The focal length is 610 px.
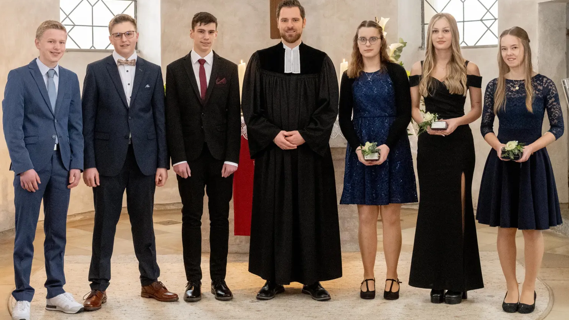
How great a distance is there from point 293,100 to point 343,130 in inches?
15.8

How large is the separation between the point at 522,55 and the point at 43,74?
3.01 m

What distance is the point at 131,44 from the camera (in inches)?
158

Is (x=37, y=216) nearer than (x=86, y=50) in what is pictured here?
Yes

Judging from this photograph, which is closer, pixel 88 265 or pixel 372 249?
pixel 372 249

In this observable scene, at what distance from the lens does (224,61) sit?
4.21m

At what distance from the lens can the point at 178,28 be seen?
8.42 meters

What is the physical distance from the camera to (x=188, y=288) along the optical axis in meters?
4.21

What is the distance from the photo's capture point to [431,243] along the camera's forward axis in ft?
13.2

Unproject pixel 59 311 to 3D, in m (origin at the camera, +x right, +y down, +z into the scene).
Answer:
(-1.45, 0.98, 3.93)

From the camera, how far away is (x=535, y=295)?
4101 millimetres

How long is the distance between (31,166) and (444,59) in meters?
2.71

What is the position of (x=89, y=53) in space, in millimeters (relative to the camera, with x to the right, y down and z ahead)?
(-2611, -1437, 8147)

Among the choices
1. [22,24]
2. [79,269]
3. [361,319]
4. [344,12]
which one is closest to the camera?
[361,319]

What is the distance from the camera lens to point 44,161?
12.4 feet

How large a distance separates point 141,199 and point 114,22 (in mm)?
1182

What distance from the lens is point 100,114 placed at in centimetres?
401

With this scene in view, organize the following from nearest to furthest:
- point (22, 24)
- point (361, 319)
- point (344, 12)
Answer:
point (361, 319), point (22, 24), point (344, 12)

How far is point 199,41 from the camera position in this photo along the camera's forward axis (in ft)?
13.5

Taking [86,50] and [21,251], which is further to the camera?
[86,50]

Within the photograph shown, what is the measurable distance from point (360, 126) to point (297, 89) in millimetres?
504

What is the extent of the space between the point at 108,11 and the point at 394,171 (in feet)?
19.5

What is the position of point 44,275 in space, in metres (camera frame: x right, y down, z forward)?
(-1.96, 0.95, 4.98)
